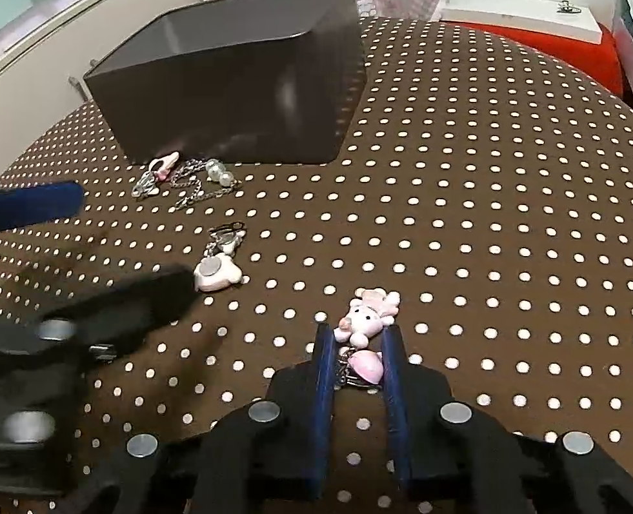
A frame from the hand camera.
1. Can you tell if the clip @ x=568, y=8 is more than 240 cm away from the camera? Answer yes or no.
no
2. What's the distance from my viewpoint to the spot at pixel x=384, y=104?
It's about 21.4 cm away.
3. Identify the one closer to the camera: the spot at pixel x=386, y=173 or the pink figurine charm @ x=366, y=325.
The pink figurine charm @ x=366, y=325, it seems.
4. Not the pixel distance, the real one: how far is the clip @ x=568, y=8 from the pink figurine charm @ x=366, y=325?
It's about 150.3 cm.
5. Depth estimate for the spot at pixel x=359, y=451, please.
I'd estimate 10.9 cm.
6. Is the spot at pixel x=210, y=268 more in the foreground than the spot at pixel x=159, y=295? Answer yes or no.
no
